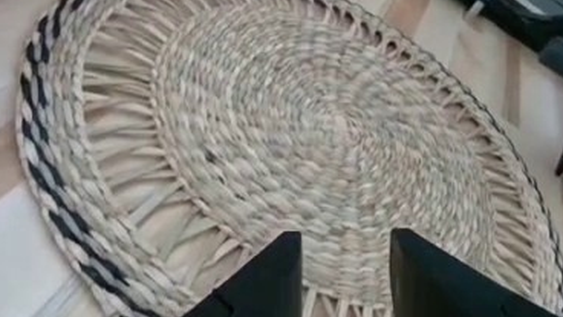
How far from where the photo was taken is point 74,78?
0.858 feet

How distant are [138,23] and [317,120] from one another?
128mm

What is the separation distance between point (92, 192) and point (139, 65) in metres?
0.098

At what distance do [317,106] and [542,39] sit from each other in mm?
429

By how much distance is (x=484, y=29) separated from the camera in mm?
592

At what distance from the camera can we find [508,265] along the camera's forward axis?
32.2 centimetres

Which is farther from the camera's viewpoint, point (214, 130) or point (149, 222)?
point (214, 130)

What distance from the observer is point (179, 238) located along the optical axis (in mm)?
230

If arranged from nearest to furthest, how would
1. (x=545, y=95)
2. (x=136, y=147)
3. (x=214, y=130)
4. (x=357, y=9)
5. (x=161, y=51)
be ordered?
(x=136, y=147) → (x=214, y=130) → (x=161, y=51) → (x=357, y=9) → (x=545, y=95)

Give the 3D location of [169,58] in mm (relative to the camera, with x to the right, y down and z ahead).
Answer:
(-68, -60, 307)

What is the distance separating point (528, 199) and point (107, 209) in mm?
314

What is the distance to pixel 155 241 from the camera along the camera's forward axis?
223 mm

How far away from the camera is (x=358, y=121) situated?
0.348m

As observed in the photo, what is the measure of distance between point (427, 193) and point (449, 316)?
272 mm

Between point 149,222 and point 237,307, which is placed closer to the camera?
point 237,307

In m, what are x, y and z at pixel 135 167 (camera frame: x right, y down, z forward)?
(-0.071, 0.005, 0.243)

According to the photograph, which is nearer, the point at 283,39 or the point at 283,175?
the point at 283,175

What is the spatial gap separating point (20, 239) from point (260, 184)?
118 millimetres

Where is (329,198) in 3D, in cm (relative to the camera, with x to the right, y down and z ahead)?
(2.8, 2.3, 28.8)

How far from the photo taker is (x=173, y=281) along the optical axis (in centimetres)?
21.4

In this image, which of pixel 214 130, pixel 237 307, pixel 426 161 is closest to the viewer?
pixel 237 307

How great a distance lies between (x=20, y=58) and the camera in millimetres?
261

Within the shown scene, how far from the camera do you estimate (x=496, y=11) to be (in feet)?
2.015
